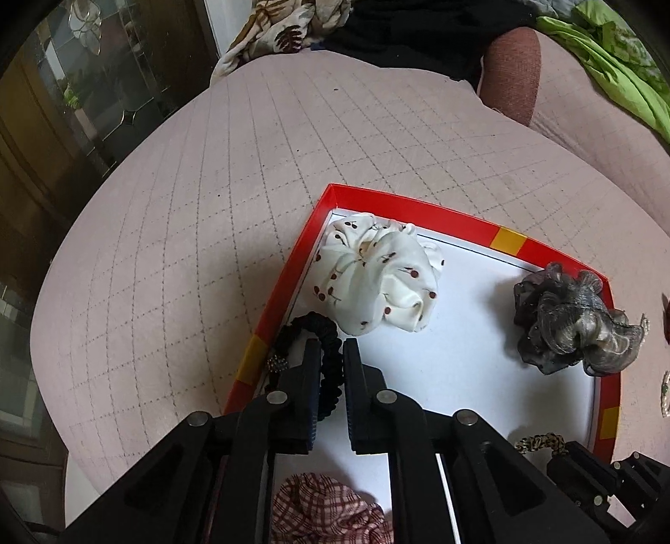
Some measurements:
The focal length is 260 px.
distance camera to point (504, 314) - 0.150 meters
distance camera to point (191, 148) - 0.283 meters
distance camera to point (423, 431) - 0.059 meters
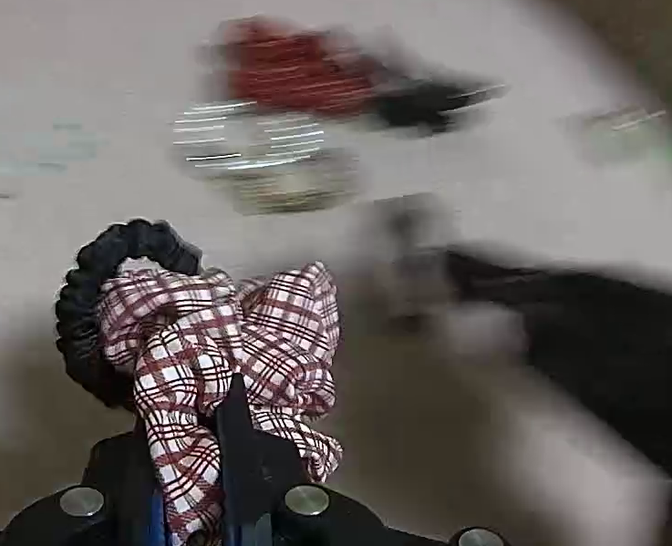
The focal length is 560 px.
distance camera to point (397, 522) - 0.218 meters
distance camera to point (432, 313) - 0.288 meters
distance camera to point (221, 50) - 0.366 meters
